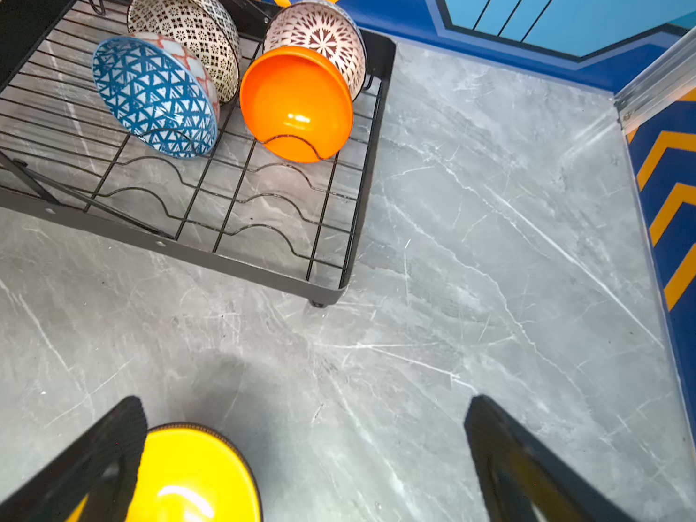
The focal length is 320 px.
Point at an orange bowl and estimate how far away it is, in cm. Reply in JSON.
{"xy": [295, 94], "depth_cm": 33.1}
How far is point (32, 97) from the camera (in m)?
0.366
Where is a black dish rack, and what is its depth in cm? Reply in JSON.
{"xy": [4, 129], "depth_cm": 34.7}
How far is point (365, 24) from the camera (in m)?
0.496
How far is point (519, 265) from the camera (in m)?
0.350
